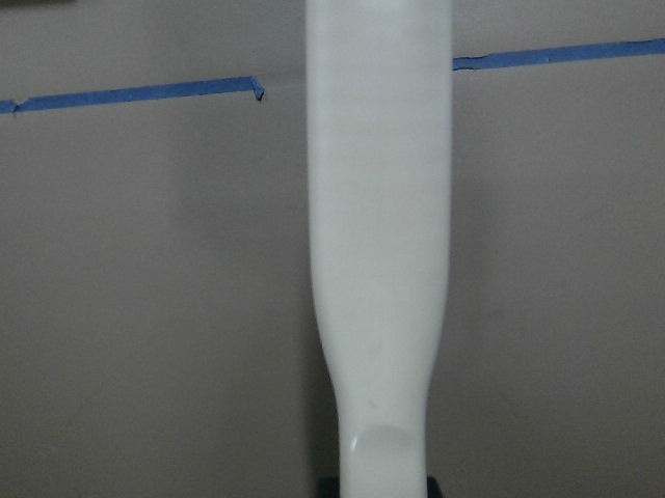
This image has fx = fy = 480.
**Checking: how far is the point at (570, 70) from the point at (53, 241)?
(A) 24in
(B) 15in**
B

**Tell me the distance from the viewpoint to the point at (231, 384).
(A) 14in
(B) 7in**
A

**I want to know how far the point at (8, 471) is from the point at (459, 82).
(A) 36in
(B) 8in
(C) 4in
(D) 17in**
D

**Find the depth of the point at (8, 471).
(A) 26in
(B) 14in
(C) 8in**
B

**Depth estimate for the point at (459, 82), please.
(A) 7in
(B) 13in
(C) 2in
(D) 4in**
B

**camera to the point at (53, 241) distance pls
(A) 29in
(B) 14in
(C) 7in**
B

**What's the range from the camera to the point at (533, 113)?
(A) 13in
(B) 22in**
A

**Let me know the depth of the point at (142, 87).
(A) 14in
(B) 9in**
A

